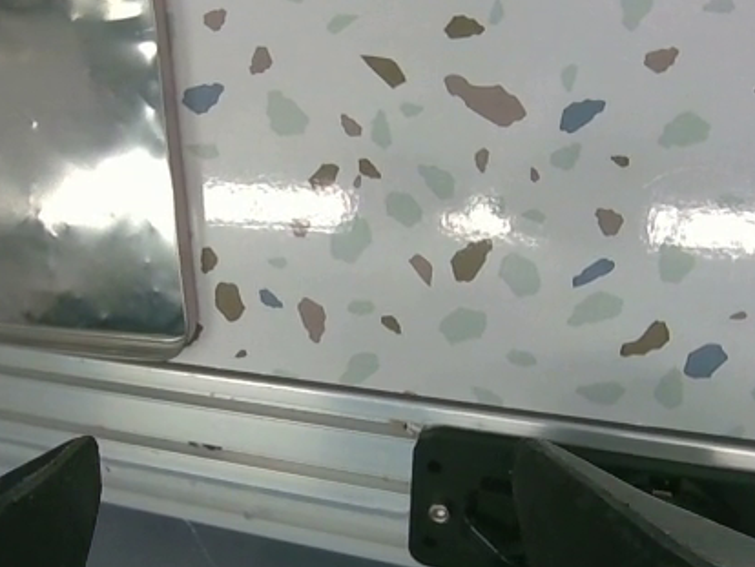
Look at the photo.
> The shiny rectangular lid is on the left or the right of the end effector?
left
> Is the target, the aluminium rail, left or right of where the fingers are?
left
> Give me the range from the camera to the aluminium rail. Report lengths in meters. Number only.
0.350
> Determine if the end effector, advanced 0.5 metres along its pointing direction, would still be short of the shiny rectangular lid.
no
